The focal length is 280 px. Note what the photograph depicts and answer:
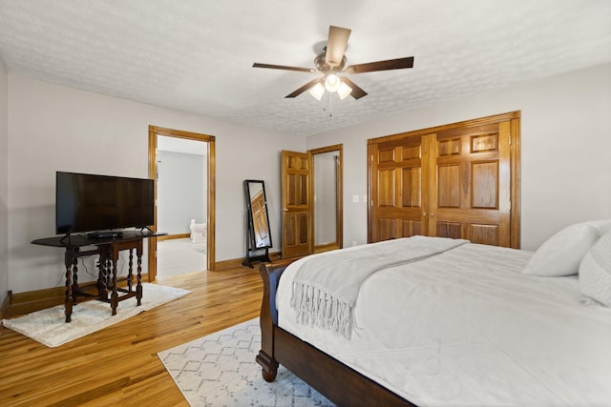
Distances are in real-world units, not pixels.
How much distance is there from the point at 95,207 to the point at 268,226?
2722mm

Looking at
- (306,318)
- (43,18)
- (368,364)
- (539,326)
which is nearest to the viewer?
(539,326)

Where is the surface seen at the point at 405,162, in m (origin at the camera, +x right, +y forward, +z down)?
(1.53, 4.23, -0.63)

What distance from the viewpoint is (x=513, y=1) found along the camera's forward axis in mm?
1824

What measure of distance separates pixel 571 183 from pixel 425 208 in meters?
1.56

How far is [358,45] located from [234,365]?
106 inches

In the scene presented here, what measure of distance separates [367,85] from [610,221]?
2402 mm

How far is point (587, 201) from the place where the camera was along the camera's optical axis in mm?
2803

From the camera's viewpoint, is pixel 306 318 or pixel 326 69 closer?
pixel 306 318

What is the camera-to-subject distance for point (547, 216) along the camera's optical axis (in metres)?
3.04

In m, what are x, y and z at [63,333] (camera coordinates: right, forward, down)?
(-2.10, 2.39, 1.12)

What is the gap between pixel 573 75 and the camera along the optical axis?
2863 millimetres

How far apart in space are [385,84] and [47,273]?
4.38 metres

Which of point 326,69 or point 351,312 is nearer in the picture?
point 351,312

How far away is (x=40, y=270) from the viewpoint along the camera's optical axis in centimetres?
306

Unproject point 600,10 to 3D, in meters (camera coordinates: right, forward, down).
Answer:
(2.05, 1.91, -1.34)

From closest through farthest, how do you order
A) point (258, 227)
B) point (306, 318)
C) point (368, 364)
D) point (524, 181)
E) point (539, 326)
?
1. point (539, 326)
2. point (368, 364)
3. point (306, 318)
4. point (524, 181)
5. point (258, 227)

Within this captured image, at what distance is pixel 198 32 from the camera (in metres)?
2.15

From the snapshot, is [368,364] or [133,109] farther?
[133,109]

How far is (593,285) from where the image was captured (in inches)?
40.4

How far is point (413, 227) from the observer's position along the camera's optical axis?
4.14 meters

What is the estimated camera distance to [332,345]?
1.38 meters

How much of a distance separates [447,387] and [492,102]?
3.57 metres
